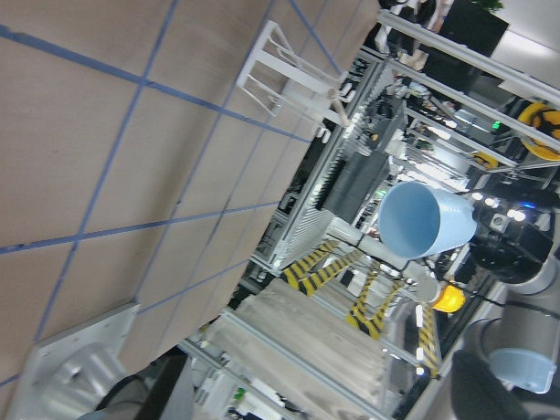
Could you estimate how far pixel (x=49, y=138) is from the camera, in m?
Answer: 0.467 m, roughly.
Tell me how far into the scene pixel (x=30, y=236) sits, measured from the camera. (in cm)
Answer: I'd estimate 52.1 cm.
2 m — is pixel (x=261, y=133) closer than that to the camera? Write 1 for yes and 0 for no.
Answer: 1
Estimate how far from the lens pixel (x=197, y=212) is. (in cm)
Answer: Roughly 92.9 cm from the viewpoint.
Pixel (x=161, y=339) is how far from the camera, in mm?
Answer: Around 1179 mm.
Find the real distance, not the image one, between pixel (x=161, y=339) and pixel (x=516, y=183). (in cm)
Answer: Around 97.4 cm.
